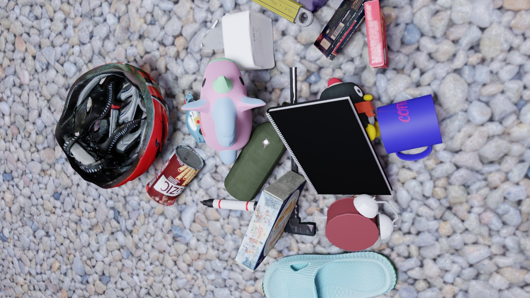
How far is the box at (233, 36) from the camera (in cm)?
68.9
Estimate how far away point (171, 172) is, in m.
0.775
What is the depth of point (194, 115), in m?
0.762
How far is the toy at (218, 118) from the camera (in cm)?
64.1
